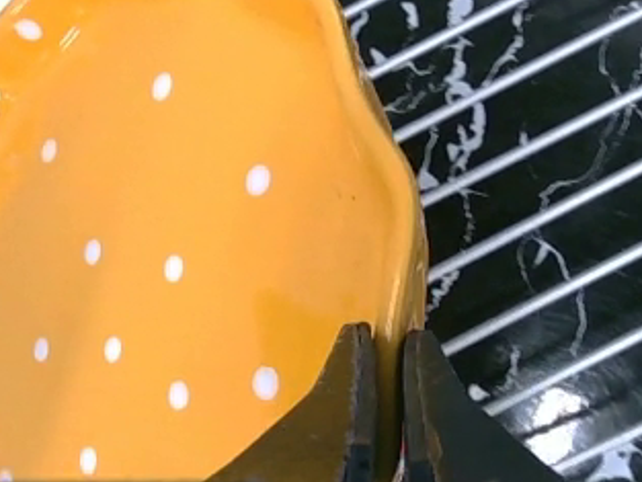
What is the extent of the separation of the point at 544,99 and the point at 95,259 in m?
0.178

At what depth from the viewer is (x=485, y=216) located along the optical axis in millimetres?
302

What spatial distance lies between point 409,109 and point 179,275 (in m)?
0.146

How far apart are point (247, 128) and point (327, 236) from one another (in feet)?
0.125

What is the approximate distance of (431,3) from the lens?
12.45 inches

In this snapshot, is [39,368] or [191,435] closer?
[191,435]

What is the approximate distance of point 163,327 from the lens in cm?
20.0

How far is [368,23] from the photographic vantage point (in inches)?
12.61

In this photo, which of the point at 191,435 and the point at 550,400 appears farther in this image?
the point at 550,400

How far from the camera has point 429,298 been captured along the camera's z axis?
1.001ft

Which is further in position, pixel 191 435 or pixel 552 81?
pixel 552 81

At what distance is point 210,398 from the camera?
188 mm

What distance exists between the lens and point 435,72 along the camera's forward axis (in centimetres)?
31.3

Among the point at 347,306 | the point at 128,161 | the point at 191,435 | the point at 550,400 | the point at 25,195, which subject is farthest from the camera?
the point at 550,400

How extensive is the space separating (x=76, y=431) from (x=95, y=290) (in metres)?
0.037

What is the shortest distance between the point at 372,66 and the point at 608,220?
4.30 inches

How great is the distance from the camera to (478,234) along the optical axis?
0.302 m

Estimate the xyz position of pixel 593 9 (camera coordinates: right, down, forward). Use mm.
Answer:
(106, -90, 303)

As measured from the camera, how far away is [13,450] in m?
0.228

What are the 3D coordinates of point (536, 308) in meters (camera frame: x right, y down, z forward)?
(0.081, 0.025, 0.295)

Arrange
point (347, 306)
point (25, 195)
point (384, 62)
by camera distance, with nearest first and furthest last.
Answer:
1. point (347, 306)
2. point (25, 195)
3. point (384, 62)

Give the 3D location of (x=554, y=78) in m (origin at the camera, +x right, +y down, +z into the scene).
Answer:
(0.090, -0.063, 0.303)

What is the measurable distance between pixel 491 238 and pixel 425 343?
0.582 ft
